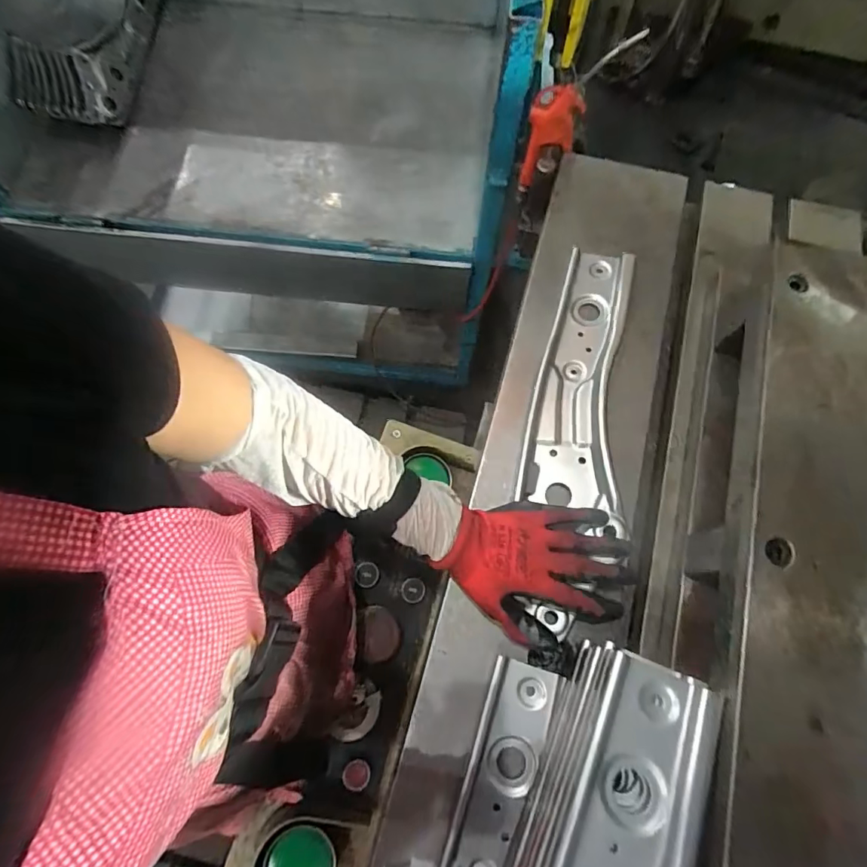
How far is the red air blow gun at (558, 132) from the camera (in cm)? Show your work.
Endpoints: (561, 84), (525, 191)
Actual size: about 15.4 cm
Size in the image = sqrt((561 - 525)^2 + (191 - 84)^2) = 113 px
Focal length: about 470 px
Distance = focal length * actual size / size in the image = 470 * 15.4 / 113 = 64.1 cm
